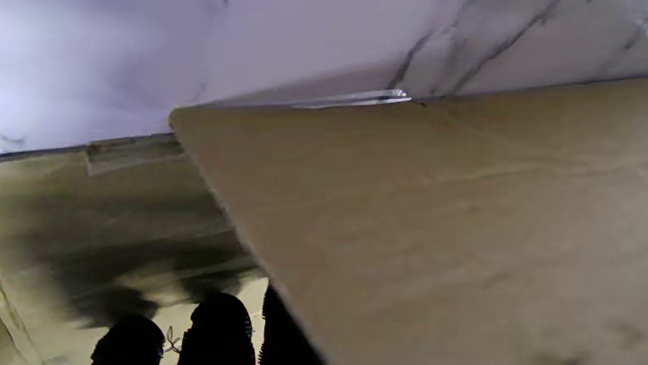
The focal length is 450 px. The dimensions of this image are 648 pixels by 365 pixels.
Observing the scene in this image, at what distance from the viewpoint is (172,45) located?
6.8cm

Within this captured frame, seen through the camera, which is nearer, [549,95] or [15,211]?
[15,211]

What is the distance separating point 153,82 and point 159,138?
0.036 ft

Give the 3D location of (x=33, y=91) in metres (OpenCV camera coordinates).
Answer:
(-0.044, -0.014, 0.063)

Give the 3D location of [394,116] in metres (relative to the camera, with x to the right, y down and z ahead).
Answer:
(0.017, -0.016, 0.107)

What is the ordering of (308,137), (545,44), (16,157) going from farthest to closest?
(545,44), (308,137), (16,157)

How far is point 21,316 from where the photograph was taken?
0.093 meters

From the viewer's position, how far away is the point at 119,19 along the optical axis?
6.0 centimetres

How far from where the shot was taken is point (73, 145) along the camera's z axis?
0.235 ft

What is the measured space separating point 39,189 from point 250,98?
41 mm

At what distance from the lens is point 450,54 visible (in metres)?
0.108

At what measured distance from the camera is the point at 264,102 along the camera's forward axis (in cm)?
9.2

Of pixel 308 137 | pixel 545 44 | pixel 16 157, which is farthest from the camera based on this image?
pixel 545 44

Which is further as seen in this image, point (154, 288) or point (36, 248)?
point (154, 288)

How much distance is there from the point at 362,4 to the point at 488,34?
0.140 ft

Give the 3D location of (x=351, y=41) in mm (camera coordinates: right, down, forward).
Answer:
(5, -28, 88)

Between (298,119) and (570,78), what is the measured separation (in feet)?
0.352

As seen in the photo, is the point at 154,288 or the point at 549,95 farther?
the point at 549,95

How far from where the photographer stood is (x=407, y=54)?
100 mm

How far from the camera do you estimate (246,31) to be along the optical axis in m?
0.073

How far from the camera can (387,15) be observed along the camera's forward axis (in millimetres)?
86

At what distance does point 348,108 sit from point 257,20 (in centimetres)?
3.8

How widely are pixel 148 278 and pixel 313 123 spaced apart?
5.3 centimetres
